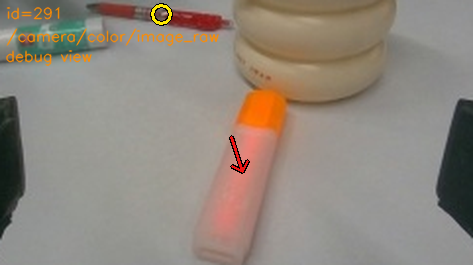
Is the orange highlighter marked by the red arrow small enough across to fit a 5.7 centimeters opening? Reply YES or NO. YES
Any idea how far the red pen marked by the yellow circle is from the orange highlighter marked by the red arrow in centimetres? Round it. 21 centimeters
